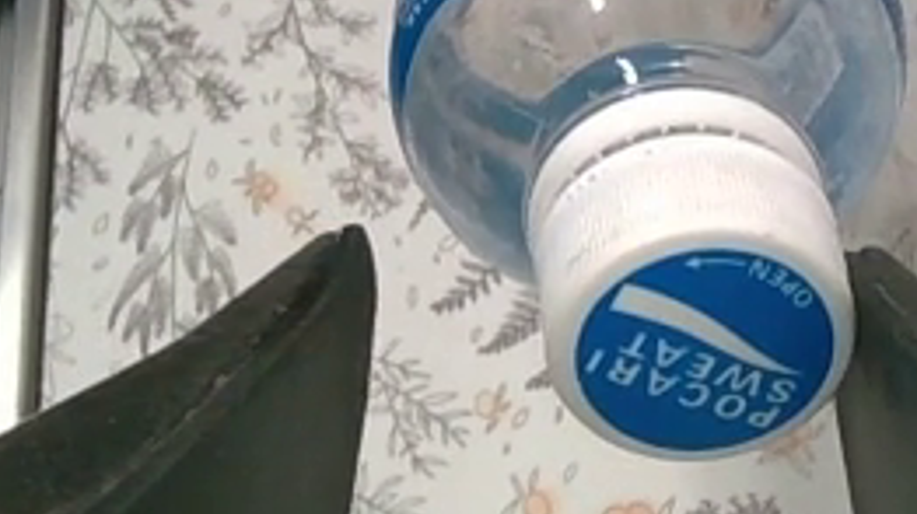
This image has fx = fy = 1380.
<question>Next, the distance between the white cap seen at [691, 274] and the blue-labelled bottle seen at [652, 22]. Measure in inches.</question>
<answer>1.4</answer>
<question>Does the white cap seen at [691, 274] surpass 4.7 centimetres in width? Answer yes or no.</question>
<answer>No.</answer>
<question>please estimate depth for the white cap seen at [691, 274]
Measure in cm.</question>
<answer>12.5</answer>
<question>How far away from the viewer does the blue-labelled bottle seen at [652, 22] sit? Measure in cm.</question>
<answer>15.0</answer>
